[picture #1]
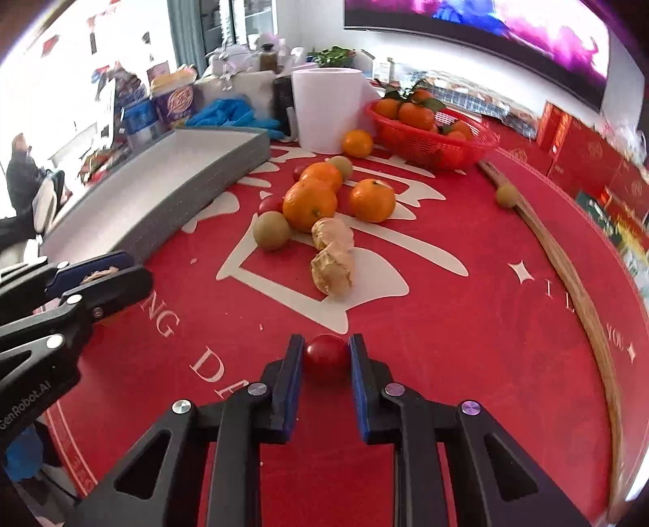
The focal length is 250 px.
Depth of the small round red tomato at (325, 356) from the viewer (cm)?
10.8cm.
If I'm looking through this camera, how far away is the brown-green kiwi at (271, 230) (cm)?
15.9cm.
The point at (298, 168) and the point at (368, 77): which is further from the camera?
The point at (368, 77).
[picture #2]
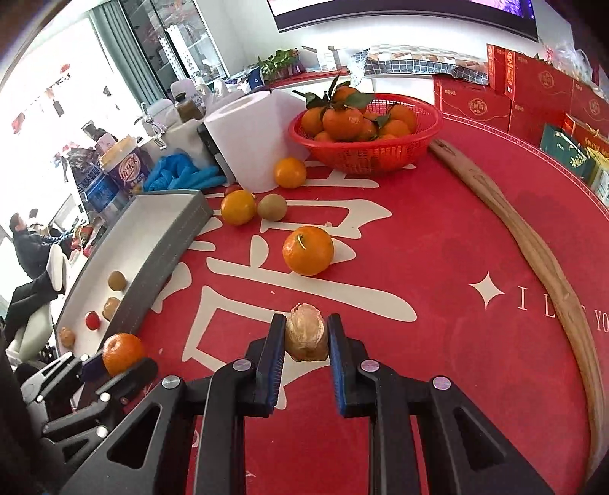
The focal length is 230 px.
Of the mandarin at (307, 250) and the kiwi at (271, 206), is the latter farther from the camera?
Yep.
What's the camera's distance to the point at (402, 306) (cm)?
14.0cm.
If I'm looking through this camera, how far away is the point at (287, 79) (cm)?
140.2cm.
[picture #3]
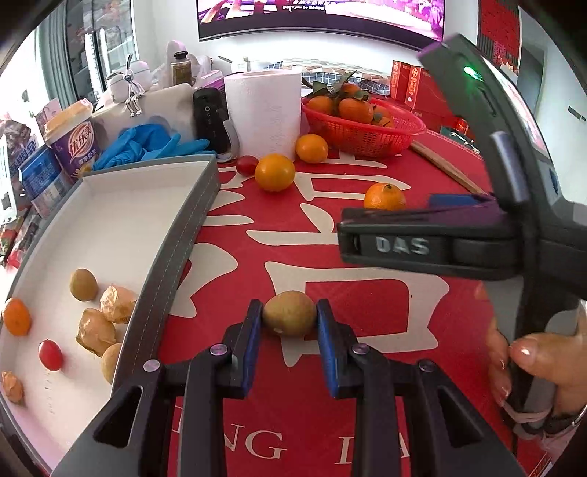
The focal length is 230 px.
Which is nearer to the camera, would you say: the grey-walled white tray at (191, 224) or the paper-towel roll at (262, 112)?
The grey-walled white tray.
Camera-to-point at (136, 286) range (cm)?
13.7cm.
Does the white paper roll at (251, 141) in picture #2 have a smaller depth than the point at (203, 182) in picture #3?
Nope.
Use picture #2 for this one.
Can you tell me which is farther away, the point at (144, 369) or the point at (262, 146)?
The point at (262, 146).
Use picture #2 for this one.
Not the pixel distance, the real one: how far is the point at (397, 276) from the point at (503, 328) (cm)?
8.6cm.
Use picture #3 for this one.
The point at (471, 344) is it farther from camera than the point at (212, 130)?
Nope.
